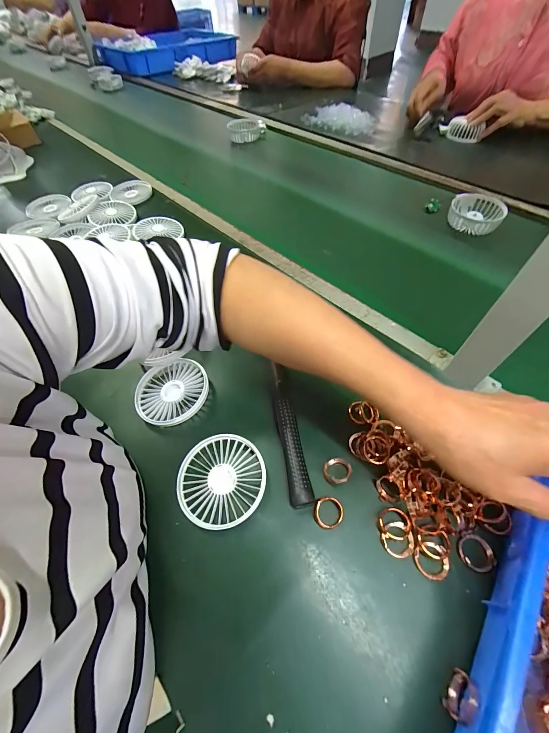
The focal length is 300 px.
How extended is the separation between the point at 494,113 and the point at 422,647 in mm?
1093

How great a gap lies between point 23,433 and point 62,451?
1.15 inches

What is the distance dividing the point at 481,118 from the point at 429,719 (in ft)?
3.683

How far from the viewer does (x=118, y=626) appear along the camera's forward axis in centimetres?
20.0

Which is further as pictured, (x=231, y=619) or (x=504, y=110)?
(x=504, y=110)

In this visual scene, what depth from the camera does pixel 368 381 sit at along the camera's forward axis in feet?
0.668

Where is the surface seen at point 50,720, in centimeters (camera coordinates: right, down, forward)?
(-11.4, 18.0, 15.2)

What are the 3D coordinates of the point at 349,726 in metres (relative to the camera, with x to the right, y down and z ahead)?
(0.054, 0.258, 0.215)

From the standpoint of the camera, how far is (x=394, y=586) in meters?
0.258

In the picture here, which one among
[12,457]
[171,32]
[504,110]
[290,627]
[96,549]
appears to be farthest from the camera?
[171,32]

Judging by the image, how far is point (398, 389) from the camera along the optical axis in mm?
198

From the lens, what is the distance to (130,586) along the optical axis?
22.1 cm

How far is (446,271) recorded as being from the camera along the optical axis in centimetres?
50.5

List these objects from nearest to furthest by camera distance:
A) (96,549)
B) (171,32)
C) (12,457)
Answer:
(12,457)
(96,549)
(171,32)

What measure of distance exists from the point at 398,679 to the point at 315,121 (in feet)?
3.924

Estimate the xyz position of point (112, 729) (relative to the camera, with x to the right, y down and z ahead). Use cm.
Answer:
(-9.5, 21.3, 17.6)

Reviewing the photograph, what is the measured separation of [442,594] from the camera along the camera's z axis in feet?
0.826

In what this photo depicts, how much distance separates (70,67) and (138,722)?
1.786 meters

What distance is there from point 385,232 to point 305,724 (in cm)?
62.5

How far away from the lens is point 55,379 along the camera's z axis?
0.199m

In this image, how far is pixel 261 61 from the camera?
1.058 metres

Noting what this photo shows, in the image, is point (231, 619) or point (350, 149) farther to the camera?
point (350, 149)

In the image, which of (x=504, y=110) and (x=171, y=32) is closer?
(x=504, y=110)
